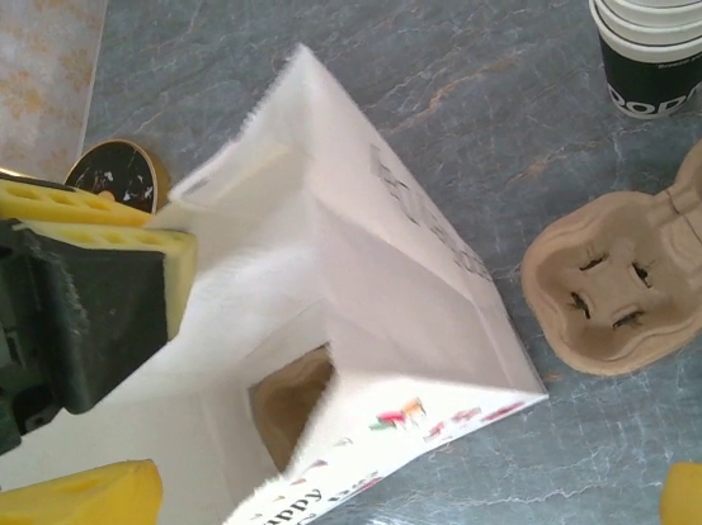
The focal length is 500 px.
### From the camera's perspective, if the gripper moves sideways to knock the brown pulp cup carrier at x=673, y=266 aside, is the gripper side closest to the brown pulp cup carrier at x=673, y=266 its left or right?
Right

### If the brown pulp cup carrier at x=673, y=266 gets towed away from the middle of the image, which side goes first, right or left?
Right

